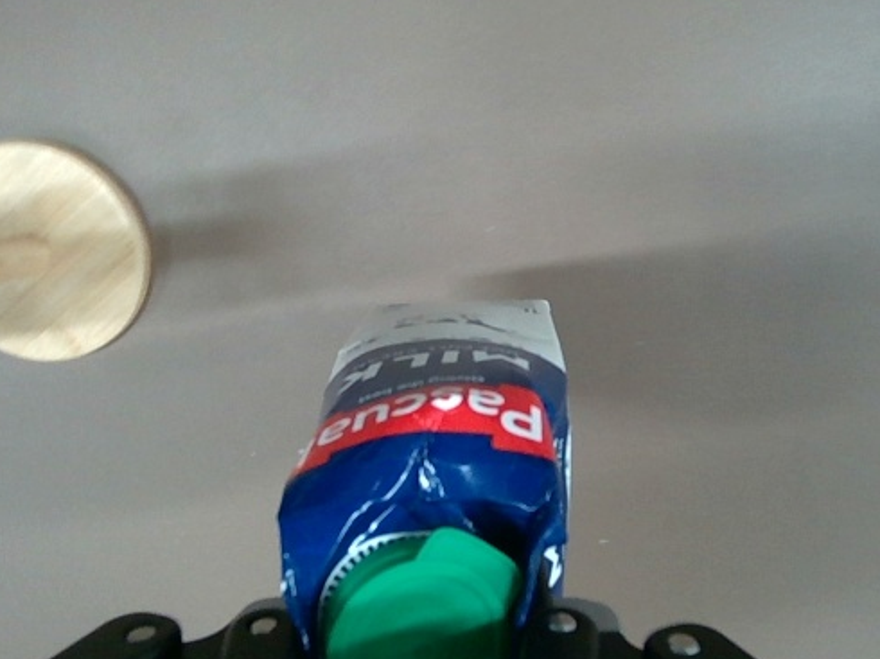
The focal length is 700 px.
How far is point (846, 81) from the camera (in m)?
0.373
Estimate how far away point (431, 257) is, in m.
0.398
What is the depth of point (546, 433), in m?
0.131
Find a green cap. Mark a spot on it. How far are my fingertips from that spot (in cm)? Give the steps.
Where the fingertips would meet: pixel (445, 595), depth ~ 16.4 cm
Green cap: pixel (417, 622), depth ~ 11.2 cm
Ahead = object depth - fingertip depth = 11.2 - 16.4 = -5.2 cm
Right of the fingertips ~ -0.1 cm
Down from the fingertips ~ -1.6 cm
Total distance = sqrt(ahead**2 + right**2 + down**2) = sqrt((-5.2)**2 + (-0.1)**2 + (-1.6)**2) = 5.4 cm
